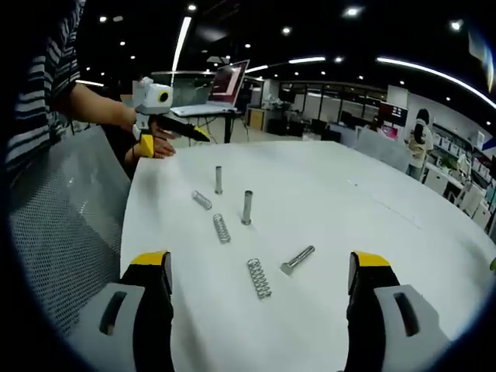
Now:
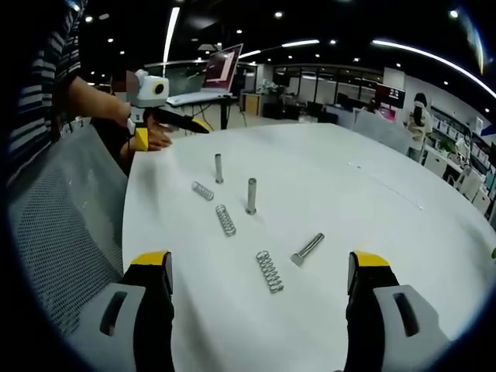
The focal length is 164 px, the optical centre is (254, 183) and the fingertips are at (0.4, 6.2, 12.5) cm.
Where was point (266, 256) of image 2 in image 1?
[257, 264]
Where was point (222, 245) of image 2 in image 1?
[217, 252]
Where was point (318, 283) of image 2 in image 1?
[306, 291]
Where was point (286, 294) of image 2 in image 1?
[274, 301]
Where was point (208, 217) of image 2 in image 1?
[206, 225]
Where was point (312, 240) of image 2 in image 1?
[303, 252]
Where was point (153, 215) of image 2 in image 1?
[153, 220]
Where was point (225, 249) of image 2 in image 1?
[220, 256]
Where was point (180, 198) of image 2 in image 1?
[180, 205]
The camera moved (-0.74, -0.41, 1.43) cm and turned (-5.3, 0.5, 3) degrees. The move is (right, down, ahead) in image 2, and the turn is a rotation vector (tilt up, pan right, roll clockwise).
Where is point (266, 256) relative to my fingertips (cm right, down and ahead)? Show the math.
Same point in image 1: (257, 264)
Lens distortion: too large to triangulate
Depth ~ 18.5 cm
Right of the camera ~ 1.5 cm
Down from the camera ~ 9.0 cm
From the fingertips = (right, down, depth) - fingertips = (1.5, 9.0, 18.5) - (0.4, 6.2, 12.5) = (1.1, 2.8, 6.0) cm
Would closing now pinch that exact spot? no
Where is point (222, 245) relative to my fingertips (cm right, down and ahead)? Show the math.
Same point in image 1: (217, 252)
Lens distortion: small
Without the rotation = (217, 252) rotated by (5.3, -0.5, -3) degrees = (220, 237)
Shift in y = 237 - 245 = -8 px, too small to triangulate
Depth ~ 19.7 cm
Right of the camera ~ -4.0 cm
Down from the camera ~ 8.0 cm
From the fingertips = (right, down, depth) - fingertips = (-4.0, 8.0, 19.7) - (0.4, 6.2, 12.5) = (-4.4, 1.8, 7.2) cm
Would closing now pinch that exact spot? no
